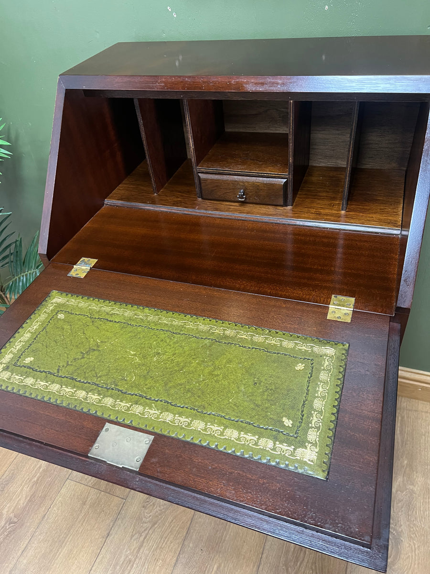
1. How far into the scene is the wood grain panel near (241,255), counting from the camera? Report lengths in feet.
~4.6 feet
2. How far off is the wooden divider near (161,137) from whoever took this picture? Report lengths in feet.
~5.1 feet
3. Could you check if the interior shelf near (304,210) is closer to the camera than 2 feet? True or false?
false
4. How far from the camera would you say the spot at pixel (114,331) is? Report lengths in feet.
~4.2 feet
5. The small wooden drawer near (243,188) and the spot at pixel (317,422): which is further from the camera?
the small wooden drawer near (243,188)
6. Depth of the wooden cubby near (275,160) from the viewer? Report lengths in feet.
~4.8 feet
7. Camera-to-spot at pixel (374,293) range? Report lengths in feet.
~4.2 feet
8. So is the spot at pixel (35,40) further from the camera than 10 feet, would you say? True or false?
false
